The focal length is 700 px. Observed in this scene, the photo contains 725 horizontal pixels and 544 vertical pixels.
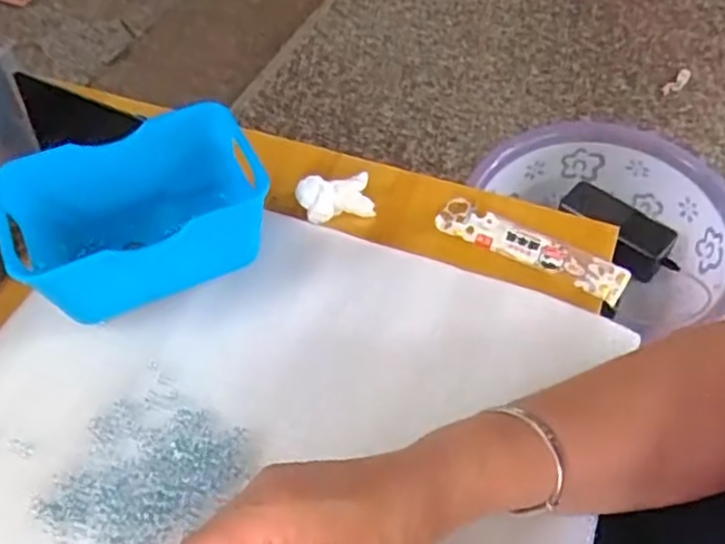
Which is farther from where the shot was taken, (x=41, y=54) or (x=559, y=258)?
(x=41, y=54)

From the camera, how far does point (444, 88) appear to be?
4.298 ft

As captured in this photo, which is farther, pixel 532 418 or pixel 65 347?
pixel 65 347

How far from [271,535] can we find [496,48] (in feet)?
3.990

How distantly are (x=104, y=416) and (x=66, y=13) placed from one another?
1.331 meters

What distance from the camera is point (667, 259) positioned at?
0.775 m

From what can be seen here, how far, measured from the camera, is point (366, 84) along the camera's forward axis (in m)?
1.331

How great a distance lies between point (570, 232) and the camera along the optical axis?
504mm

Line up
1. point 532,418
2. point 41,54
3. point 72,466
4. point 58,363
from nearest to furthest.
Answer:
point 532,418 → point 72,466 → point 58,363 → point 41,54

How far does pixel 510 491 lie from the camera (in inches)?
12.96

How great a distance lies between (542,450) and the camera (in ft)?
1.103

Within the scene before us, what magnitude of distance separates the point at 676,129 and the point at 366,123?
21.65 inches

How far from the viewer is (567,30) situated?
4.461 ft

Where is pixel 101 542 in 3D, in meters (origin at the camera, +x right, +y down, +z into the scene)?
(-0.134, 0.139, 0.368)

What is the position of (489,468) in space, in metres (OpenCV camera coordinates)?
(0.059, 0.091, 0.326)

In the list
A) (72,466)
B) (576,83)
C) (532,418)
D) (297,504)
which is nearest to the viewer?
(297,504)

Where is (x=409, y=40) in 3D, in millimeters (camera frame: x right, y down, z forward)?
(93, -455, 1387)

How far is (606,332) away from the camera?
0.435 metres

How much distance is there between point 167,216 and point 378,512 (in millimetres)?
285

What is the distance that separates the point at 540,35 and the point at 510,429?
1.173 m

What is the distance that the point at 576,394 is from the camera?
35.8 cm

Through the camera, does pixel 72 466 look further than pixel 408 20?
No

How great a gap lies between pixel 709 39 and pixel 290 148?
1.122 metres
